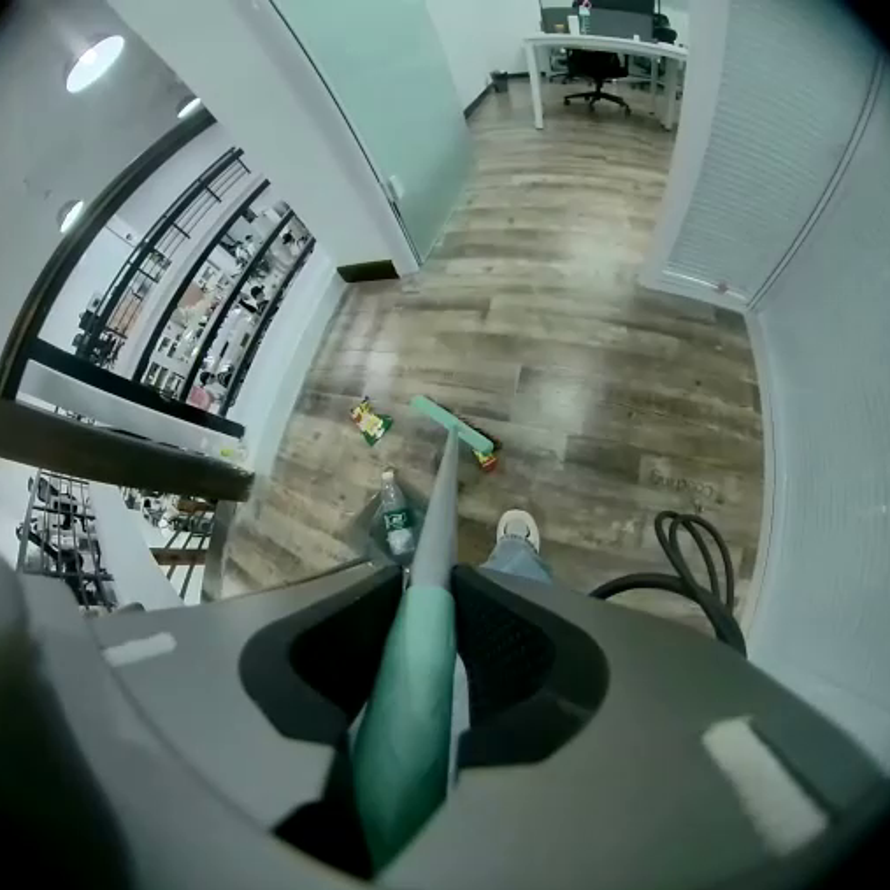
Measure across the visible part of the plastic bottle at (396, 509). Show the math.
True size: about 25.0 cm
Edges: (390, 471), (403, 554)
Size in pixels = sqrt((403 - 390)^2 + (554 - 471)^2) = 84 px
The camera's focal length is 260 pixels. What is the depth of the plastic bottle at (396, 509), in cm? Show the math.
Depth = focal length * true size / size in pixels = 260 * 25.0 / 84 = 77.4 cm
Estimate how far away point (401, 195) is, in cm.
78.8
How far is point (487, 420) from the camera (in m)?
0.790
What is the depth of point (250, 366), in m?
1.060
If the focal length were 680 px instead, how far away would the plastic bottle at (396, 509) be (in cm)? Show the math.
Depth = focal length * true size / size in pixels = 680 * 25.0 / 84 = 202.4 cm
